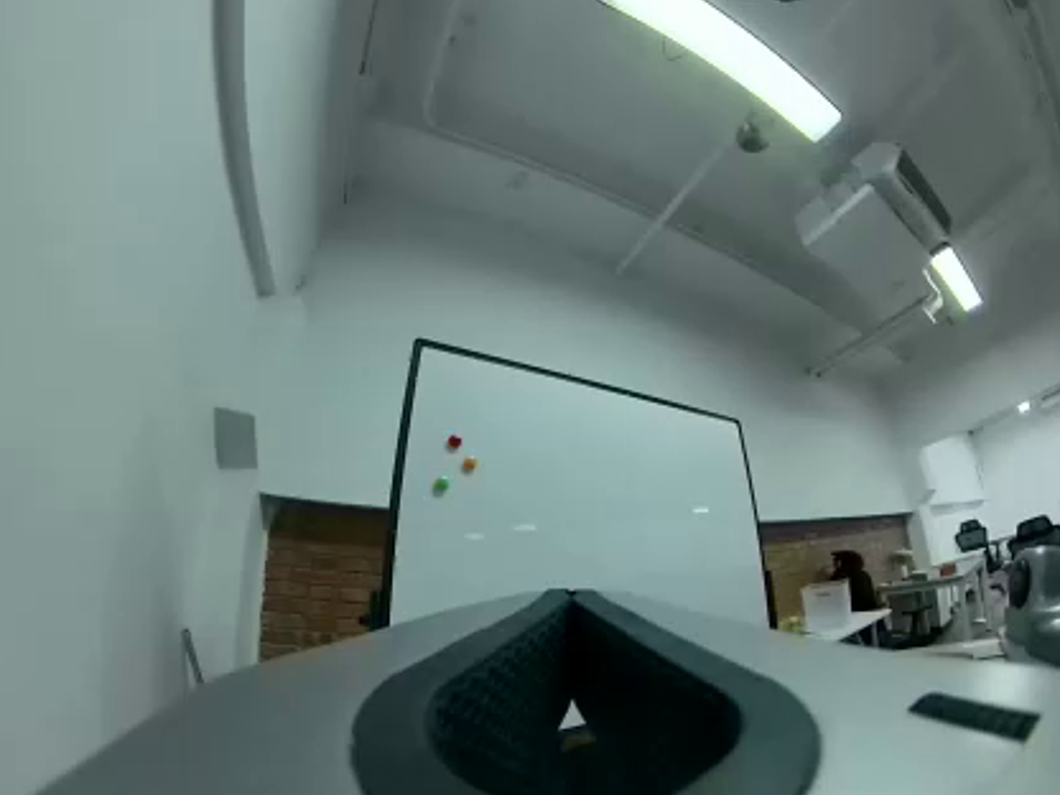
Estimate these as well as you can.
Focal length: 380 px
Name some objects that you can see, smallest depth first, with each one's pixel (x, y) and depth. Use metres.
white whiteboard: [513, 477], 0.864 m
white air conditioner: [880, 225], 1.709 m

